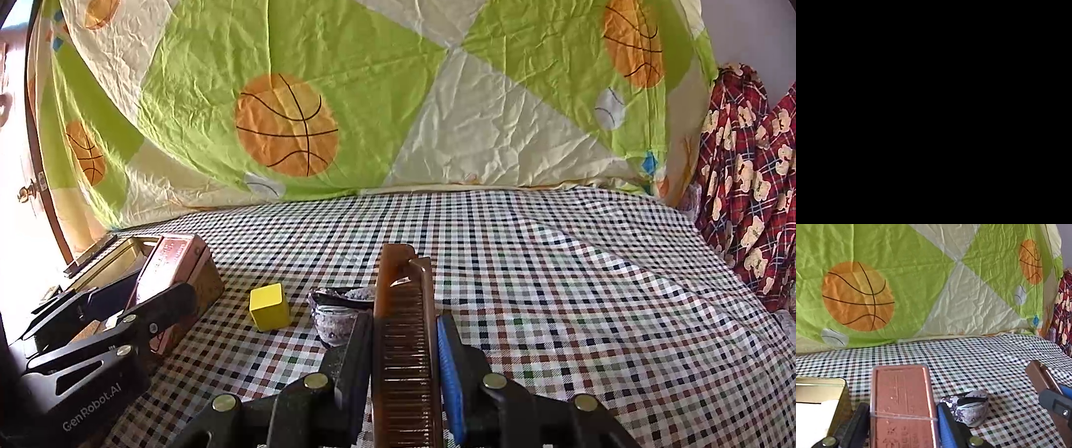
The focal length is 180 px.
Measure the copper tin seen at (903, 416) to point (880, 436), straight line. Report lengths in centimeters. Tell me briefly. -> About 1.9 cm.
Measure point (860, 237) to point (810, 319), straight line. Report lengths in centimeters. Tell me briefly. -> About 20.6 cm.
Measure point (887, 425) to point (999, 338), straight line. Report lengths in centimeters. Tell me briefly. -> About 48.0 cm.
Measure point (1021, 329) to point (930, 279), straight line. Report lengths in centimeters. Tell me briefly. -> About 36.4 cm.
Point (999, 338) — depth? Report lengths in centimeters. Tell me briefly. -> It's 51.6 cm away.
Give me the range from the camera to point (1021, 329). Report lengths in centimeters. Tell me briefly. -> 56.8 cm or so.
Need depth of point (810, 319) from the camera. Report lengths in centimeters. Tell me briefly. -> About 31.9 cm from the camera.
